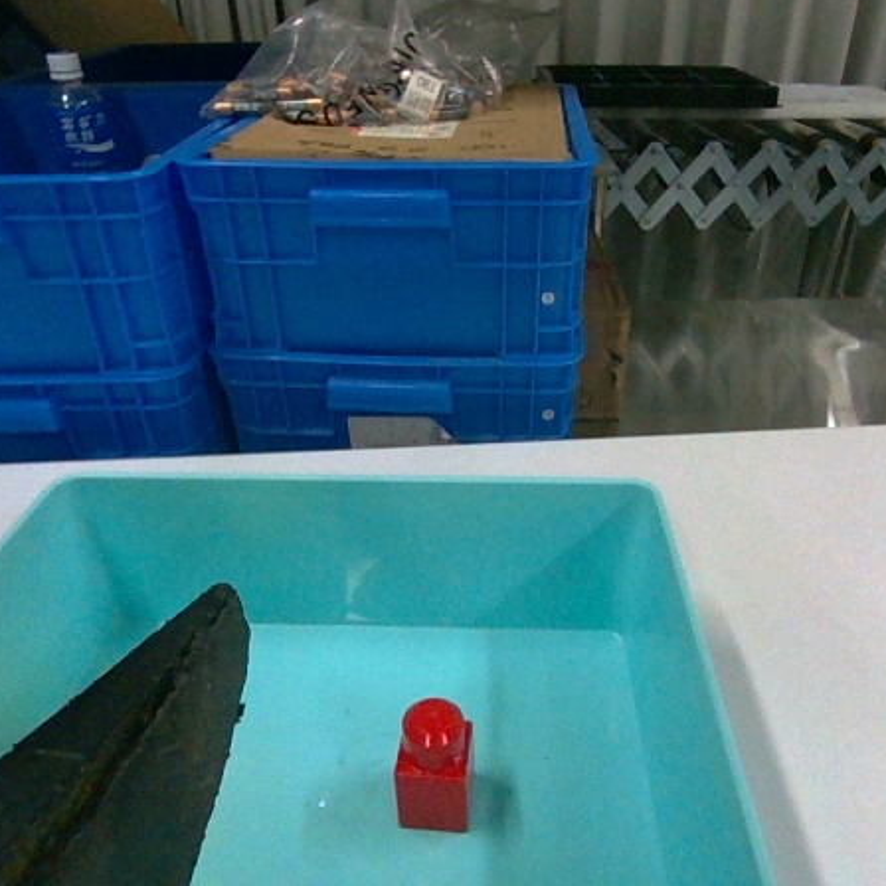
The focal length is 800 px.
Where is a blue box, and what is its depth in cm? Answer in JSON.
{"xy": [679, 592], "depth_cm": 33.1}
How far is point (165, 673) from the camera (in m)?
0.08
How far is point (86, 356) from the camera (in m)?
0.62
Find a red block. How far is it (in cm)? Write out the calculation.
Pixel: (436, 764)
Endpoints: (396, 765), (471, 765)
Apparent span = 471 − 396 = 75 px
True span ≈ 3.2 cm
Depth = focal length × true span / apparent span = 800 × 3.2 / 75 = 34.1 cm
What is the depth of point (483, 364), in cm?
65.3
